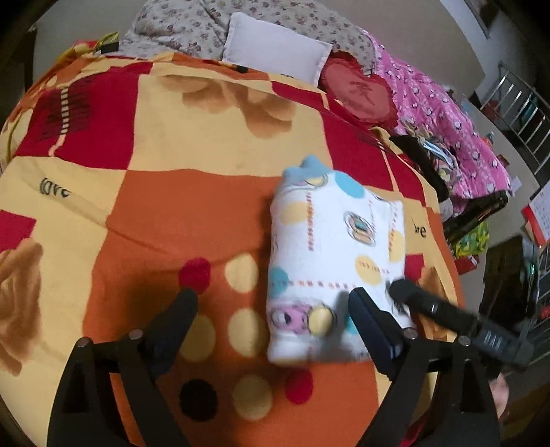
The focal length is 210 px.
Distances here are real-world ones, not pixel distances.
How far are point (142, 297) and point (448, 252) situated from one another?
0.486 metres

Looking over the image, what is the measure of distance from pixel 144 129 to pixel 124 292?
17.4cm

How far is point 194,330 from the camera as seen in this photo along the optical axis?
0.130m

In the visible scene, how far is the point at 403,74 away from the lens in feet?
2.502

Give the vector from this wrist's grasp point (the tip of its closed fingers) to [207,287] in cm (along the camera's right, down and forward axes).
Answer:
(-4.9, 0.7, 1.9)

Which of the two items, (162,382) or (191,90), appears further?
(191,90)

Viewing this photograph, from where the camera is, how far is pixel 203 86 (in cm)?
19.9

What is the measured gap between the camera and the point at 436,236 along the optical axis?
319 mm

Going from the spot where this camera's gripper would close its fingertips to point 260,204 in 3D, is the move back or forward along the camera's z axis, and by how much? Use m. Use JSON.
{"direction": "forward", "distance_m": 0.069}

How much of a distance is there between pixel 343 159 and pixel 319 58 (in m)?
0.656

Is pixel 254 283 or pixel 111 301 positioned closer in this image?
pixel 111 301

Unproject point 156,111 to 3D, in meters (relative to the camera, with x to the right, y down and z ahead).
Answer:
(-0.135, -0.139, 0.187)

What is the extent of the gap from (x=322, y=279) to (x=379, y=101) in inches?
36.22

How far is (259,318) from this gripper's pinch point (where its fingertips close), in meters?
0.040

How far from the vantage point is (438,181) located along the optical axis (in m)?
0.555

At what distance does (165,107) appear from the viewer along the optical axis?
190 mm

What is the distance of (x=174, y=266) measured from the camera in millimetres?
146

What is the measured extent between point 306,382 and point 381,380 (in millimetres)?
93

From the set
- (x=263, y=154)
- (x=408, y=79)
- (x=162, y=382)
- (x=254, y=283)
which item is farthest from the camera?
(x=408, y=79)

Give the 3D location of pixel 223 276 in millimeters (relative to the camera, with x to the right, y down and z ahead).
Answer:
(-38, 35, 159)

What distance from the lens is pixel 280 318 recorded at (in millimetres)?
120

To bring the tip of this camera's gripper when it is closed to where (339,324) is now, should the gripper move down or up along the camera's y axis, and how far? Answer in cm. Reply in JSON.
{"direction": "down", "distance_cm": 2.2}

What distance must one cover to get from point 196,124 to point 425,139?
36.42 inches

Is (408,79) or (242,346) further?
(408,79)

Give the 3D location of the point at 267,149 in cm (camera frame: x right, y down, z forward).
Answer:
(-0.7, -9.4, 22.9)

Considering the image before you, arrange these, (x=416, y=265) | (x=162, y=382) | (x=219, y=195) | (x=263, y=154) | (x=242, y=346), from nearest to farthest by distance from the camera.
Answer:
1. (x=162, y=382)
2. (x=242, y=346)
3. (x=219, y=195)
4. (x=263, y=154)
5. (x=416, y=265)

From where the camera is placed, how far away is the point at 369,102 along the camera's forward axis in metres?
0.680
